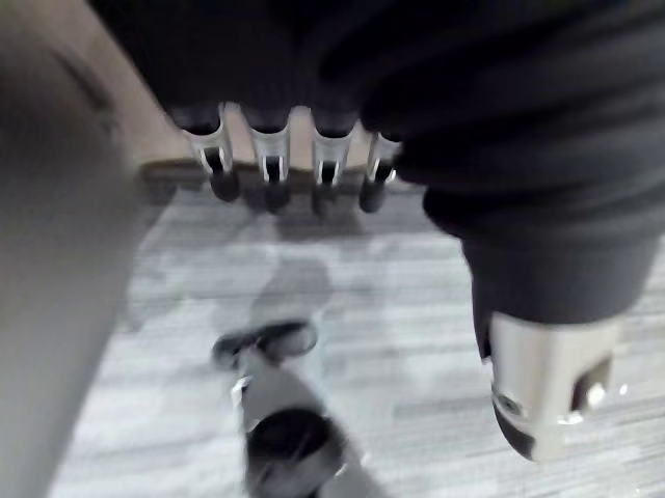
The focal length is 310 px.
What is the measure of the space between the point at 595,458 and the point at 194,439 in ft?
2.89

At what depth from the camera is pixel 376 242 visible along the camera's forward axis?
64.3cm

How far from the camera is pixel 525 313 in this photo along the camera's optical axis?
0.474ft

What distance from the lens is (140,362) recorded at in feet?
1.87

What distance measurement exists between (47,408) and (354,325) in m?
0.51

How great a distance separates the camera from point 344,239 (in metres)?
0.63

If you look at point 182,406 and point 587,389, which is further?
point 182,406

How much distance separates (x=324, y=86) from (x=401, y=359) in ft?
2.12

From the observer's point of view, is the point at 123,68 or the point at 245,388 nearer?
the point at 123,68

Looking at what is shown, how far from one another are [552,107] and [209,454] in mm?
720

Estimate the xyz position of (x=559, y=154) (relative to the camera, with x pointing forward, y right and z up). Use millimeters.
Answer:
(64, 44, 21)

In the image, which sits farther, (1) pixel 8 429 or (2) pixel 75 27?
(2) pixel 75 27

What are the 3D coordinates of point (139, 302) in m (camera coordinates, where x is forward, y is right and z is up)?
(0.570, -0.364, -0.079)

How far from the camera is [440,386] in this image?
66.0cm

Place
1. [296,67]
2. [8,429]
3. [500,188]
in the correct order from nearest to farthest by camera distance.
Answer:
[296,67], [500,188], [8,429]

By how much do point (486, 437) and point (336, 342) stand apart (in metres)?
0.39

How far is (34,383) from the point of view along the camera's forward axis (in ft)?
0.49

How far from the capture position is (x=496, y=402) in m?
0.20

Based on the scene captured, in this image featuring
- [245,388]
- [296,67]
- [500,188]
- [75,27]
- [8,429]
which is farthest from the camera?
[245,388]

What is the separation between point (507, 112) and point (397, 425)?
689mm

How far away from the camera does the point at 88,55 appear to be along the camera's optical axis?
25.2cm

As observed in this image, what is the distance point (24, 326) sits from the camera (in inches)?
5.66

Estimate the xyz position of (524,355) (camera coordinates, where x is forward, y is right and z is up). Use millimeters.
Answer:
(161, 94, -49)
